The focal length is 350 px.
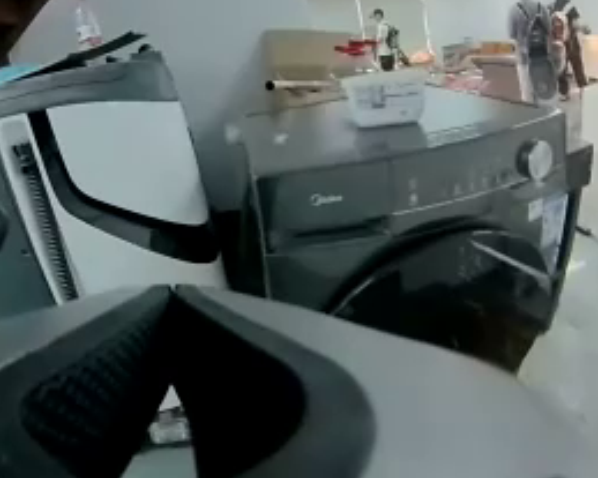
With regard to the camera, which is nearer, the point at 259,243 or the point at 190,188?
the point at 259,243

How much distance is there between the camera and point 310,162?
1.801 feet

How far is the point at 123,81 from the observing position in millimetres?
553

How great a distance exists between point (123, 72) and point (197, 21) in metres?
1.27

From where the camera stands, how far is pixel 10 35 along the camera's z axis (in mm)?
1213

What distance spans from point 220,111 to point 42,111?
4.651 ft

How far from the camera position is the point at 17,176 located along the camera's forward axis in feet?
1.63

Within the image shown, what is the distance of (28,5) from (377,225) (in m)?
1.98

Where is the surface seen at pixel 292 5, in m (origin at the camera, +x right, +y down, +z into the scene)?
(0.032, -1.231, 1.635)

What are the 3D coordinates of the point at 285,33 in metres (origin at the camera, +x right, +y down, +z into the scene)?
(-0.020, -1.036, 1.609)

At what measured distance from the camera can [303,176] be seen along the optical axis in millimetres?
537

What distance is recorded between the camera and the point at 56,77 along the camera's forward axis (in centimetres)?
50.1

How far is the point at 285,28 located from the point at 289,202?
155.2cm

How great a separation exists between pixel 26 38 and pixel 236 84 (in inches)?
49.24

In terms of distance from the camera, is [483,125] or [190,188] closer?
[483,125]

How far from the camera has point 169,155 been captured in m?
0.67

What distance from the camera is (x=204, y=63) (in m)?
1.65

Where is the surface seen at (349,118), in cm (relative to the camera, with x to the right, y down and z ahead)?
(12.3, -26.1, 77.7)

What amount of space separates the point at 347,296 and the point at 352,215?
0.13 metres

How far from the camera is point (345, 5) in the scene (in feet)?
15.52
